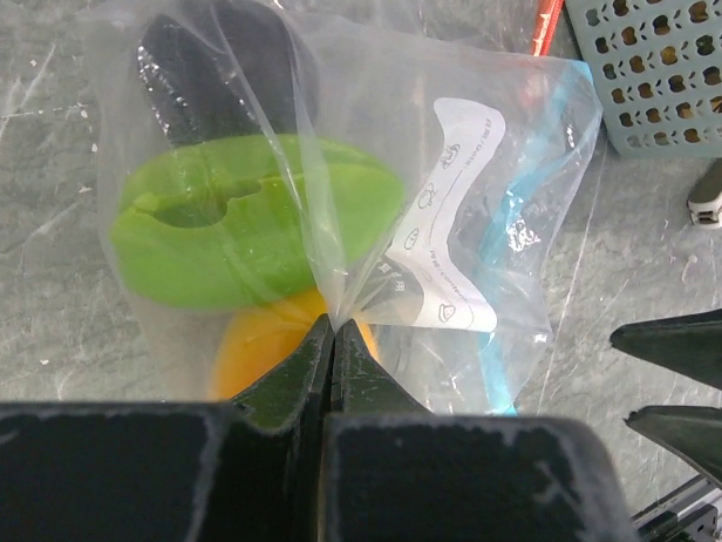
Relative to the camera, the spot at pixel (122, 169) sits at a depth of 22.4 cm.
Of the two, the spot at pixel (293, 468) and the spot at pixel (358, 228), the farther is the spot at pixel (358, 228).
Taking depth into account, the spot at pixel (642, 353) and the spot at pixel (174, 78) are 26.2 cm apart.
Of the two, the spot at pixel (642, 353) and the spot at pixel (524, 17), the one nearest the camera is the spot at pixel (642, 353).
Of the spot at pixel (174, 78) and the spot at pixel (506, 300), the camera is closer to the spot at pixel (174, 78).
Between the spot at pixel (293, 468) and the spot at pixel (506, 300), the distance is 32.9 cm.
